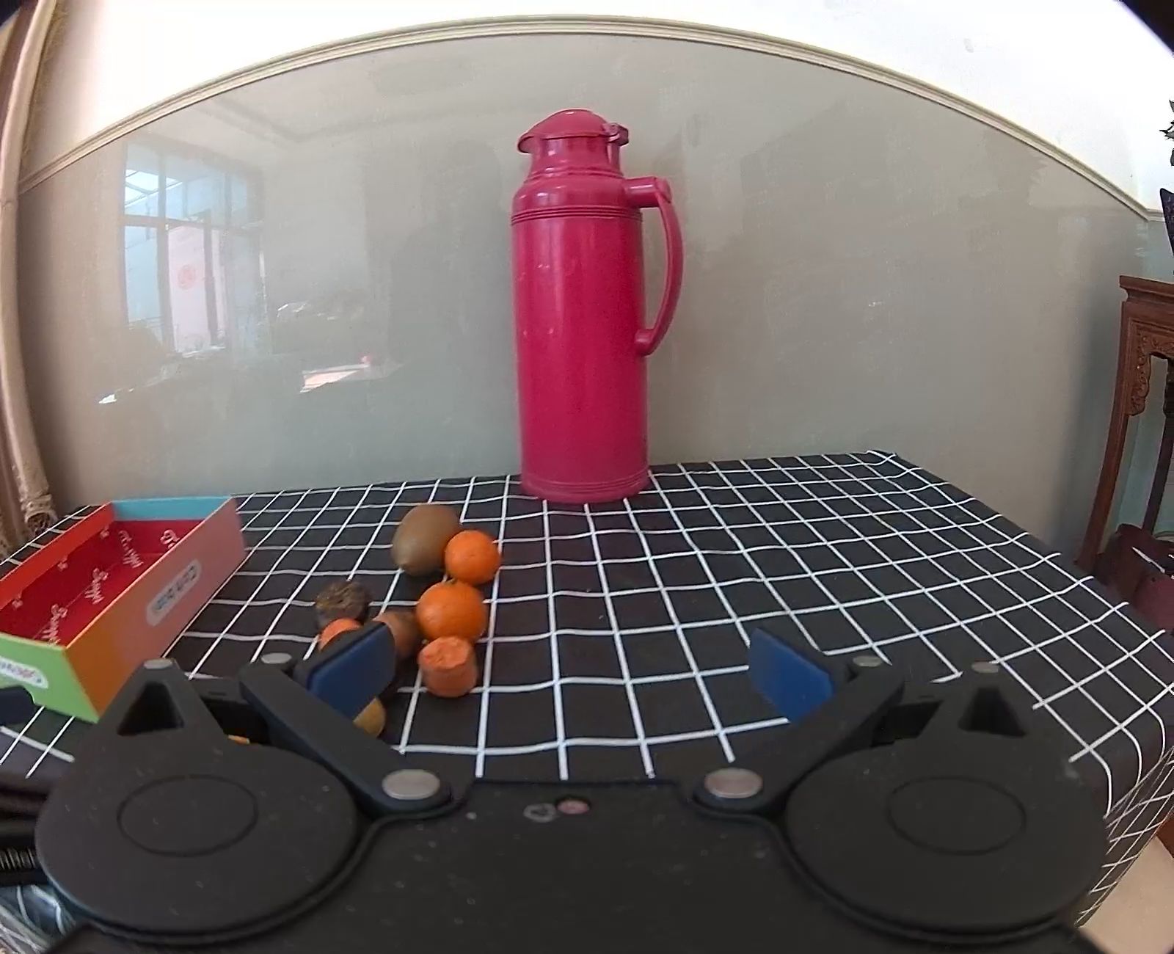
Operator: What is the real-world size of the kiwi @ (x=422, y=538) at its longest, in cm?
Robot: 5.7 centimetres
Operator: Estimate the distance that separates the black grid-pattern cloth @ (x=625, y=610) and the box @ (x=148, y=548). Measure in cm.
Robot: 45.2 centimetres
